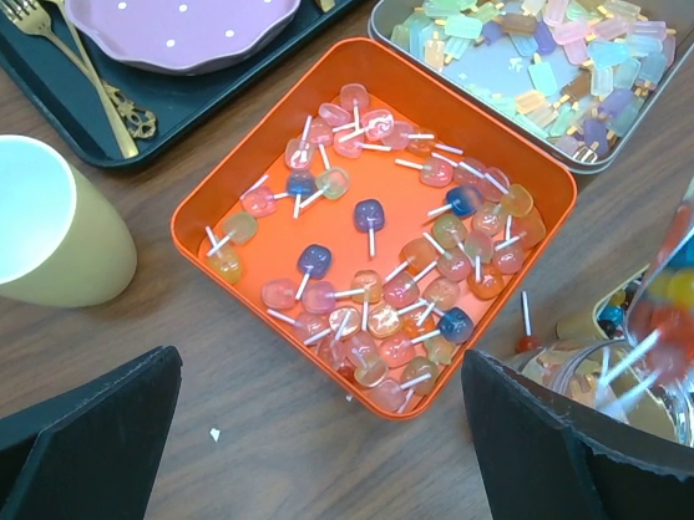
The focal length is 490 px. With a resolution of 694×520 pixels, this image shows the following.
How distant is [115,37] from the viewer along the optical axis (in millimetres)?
377

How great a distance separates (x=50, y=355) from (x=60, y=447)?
0.28 m

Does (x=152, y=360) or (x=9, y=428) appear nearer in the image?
(x=9, y=428)

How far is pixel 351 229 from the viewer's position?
0.34m

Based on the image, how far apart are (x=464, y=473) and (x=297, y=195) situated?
0.691ft

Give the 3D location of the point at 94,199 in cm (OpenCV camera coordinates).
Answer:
(-13.7, -3.3, 26.3)

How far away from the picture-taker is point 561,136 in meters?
0.35

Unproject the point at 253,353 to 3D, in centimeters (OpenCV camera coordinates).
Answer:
(-6.1, 6.2, 31.7)

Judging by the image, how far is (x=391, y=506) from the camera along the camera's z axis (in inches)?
11.36

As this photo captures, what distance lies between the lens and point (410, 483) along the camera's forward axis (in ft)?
0.96

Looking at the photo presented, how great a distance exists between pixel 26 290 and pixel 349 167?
8.44 inches

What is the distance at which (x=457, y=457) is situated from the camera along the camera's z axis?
0.30 meters

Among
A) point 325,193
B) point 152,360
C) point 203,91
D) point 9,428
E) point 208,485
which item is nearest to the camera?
point 9,428

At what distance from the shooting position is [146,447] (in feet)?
0.39

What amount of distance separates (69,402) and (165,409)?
0.04 meters

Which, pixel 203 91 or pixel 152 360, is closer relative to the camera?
pixel 152 360

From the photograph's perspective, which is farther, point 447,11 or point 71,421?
point 447,11

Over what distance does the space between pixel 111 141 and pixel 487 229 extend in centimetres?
28.1

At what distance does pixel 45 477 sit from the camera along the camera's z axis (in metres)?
0.08

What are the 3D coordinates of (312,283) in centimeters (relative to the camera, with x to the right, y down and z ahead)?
(-2.3, 1.6, 32.7)

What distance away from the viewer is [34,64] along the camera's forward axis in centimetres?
38.4

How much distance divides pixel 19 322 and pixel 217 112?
0.668 ft

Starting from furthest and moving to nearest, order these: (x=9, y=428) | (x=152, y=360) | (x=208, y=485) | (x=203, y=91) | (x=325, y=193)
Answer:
(x=203, y=91) > (x=325, y=193) > (x=208, y=485) > (x=152, y=360) > (x=9, y=428)
